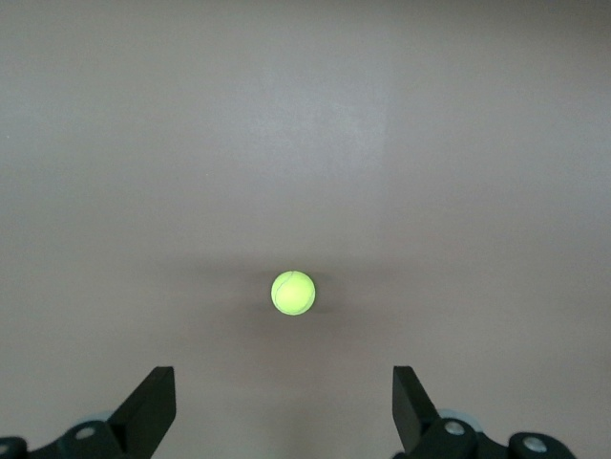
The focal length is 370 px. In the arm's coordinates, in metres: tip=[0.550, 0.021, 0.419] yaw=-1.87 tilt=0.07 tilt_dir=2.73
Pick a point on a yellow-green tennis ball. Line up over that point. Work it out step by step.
Yellow-green tennis ball: pixel (293, 292)
Going straight down, the gripper lands at: (303, 232)
Gap right in the image ~ -0.016 m
Gap up in the image ~ -0.080 m
Image right, in the arm's axes = (cos(yaw), sin(yaw)) = (cos(-1.87), sin(-1.87)) = (-0.295, -0.956)
Image up, in the arm's axes = (-sin(yaw), cos(yaw)) = (0.956, -0.295)
Move = gap right * image right + gap up * image up = -0.016 * (-0.295, -0.956) + (-0.080) * (0.956, -0.295) = (-0.072, 0.039) m
Target = tip + move = (0.550, 0.021) + (-0.072, 0.039) = (0.478, 0.060) m
Distance to move = sqrt((-0.072)**2 + 0.039**2) = 0.082 m
Lined up already (within 0.02 m)? 0.082 >= 0.02, so no
